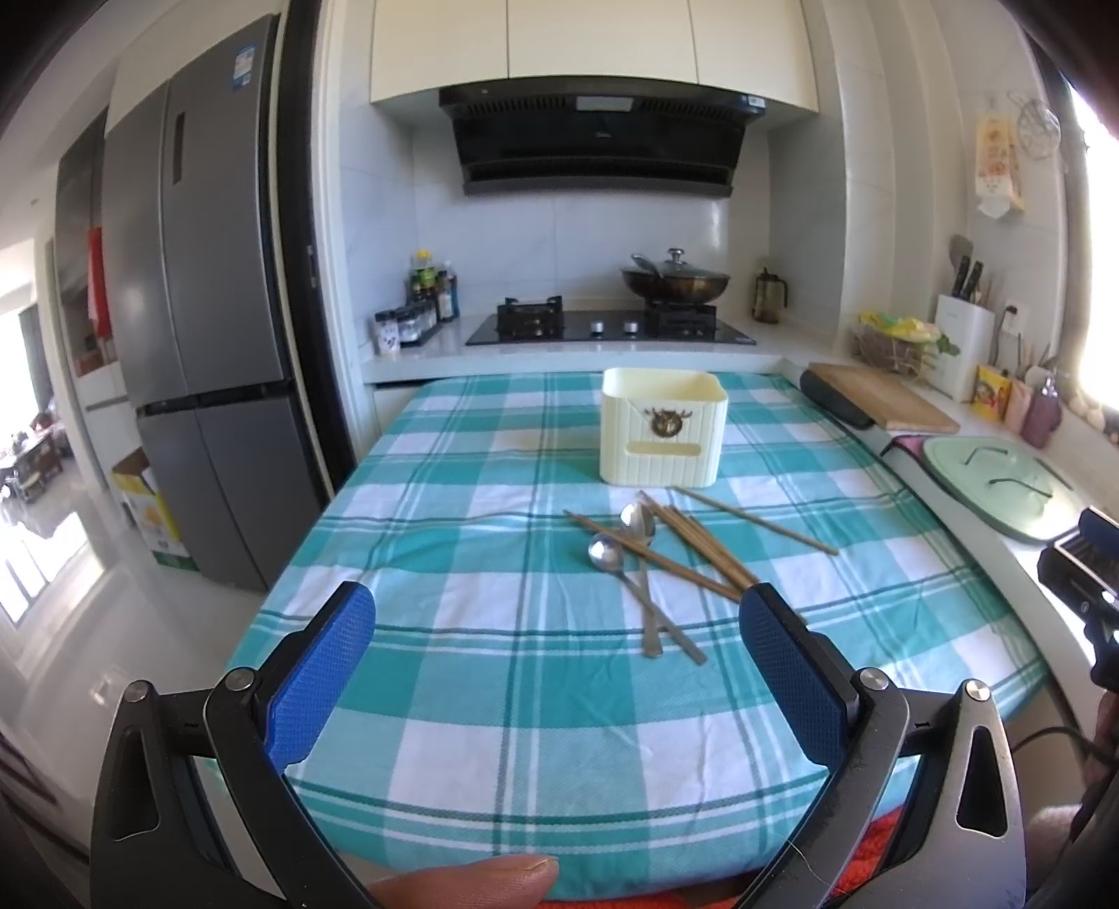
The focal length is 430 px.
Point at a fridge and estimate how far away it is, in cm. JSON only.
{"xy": [258, 471], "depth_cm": 103.9}
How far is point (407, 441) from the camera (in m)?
0.713
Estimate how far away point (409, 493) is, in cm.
57.0
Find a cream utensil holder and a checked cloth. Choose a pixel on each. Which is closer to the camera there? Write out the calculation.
Cream utensil holder: pixel (662, 418), depth ≈ 51.5 cm
Checked cloth: pixel (503, 714), depth ≈ 29.1 cm
Compare the depths: 29.1 < 51.5
Closer: checked cloth
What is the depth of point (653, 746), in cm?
25.9
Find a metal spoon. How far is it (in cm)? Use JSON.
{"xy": [603, 554], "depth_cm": 43.5}
